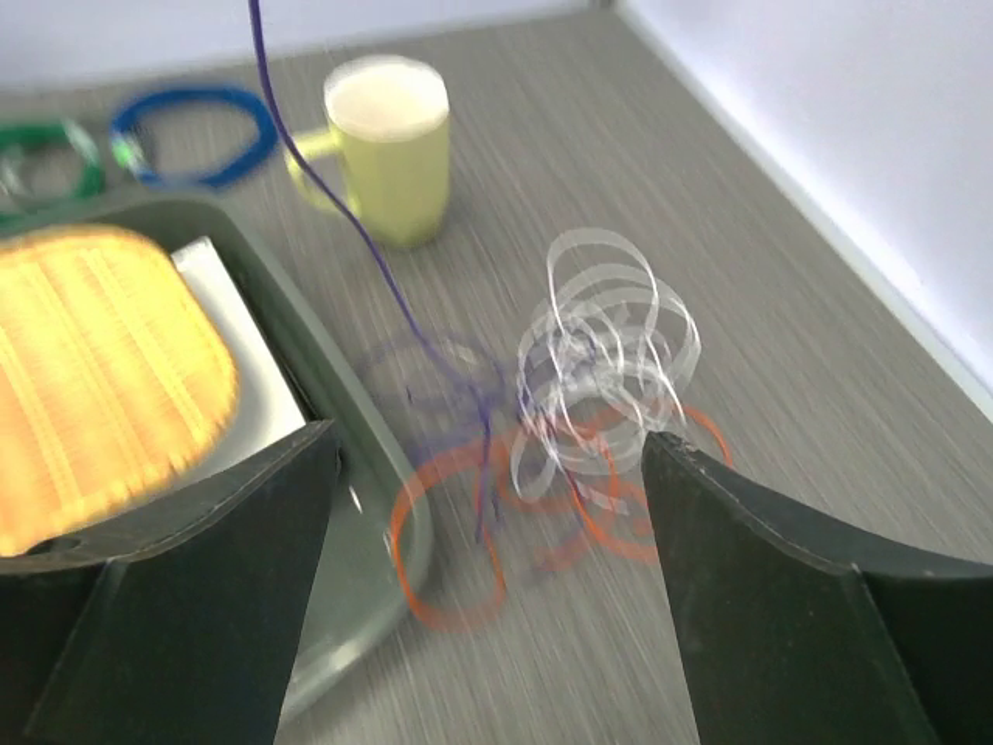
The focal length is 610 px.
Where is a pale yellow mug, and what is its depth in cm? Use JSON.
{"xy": [384, 101], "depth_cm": 44.1}
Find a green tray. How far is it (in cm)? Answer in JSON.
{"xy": [163, 216], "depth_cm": 42.0}
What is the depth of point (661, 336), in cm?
44.7
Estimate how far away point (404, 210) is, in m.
0.444
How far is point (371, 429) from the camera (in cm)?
32.5
